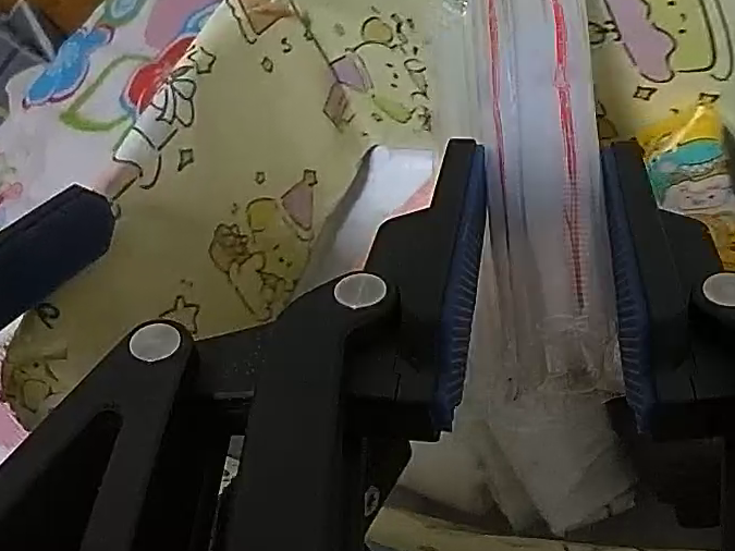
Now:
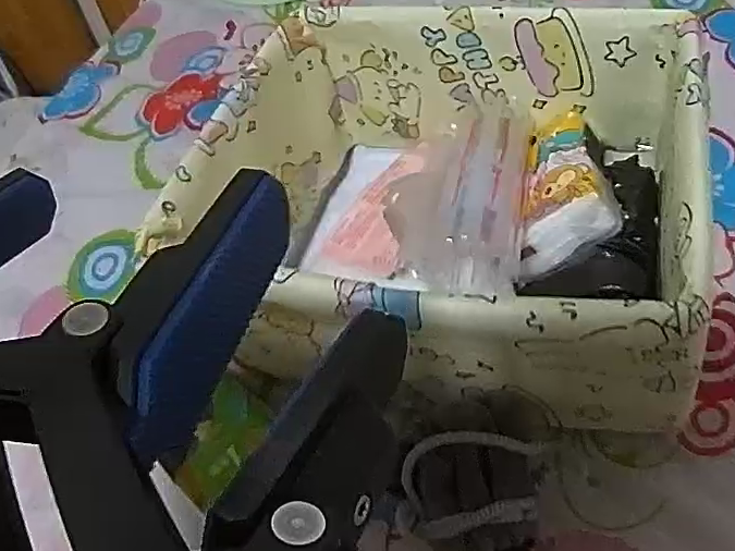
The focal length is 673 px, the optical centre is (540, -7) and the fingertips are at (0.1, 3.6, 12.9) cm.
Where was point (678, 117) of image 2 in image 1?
out of view
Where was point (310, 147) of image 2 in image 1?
[298, 165]
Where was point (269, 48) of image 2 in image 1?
[213, 28]
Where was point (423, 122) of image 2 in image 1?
[458, 124]
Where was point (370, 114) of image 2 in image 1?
[389, 108]
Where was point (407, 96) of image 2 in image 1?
[435, 84]
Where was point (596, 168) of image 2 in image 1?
out of view
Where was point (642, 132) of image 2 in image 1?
out of view
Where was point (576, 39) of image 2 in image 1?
out of view
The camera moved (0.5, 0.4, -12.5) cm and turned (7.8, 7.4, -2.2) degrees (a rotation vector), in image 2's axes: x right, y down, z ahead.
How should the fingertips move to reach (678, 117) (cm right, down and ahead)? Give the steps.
Match in image 1: out of view, so can't triangulate
Depth by eye ≈ 24.5 cm
Right of the camera ≈ 5.2 cm
Down from the camera ≈ 4.6 cm
Offset = (right, down, depth) - fingertips = (5.2, 4.6, 24.5) - (0.1, 3.6, 12.9) = (5.1, 1.0, 11.6) cm
Between the fingers? no
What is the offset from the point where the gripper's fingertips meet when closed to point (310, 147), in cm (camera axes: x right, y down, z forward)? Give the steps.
Match in image 1: (298, 165)
Lens distortion: large, but it mostly cancels out here
Corrected for the turn = (298, 165) rotated by (-7.8, -7.4, 2.2) degrees = (171, 268)
Shift in x = 171 - 310 = -139 px
Pixels from centre = 171 - 540 = -369 px
Depth = (focal length × move right - pixels from centre × move ahead) / shift = (673 × 0.5 - (-369) × (-12.5)) / (-139) = (336.5 - 4612.5) / (-139) = -4276 / (-139) = 30.8 cm
Right of the camera ≈ -11.2 cm
Down from the camera ≈ 7.5 cm
Offset = (right, down, depth) - fingertips = (-11.2, 7.5, 30.8) - (0.1, 3.6, 12.9) = (-11.3, 3.9, 17.9) cm
Between the fingers? no
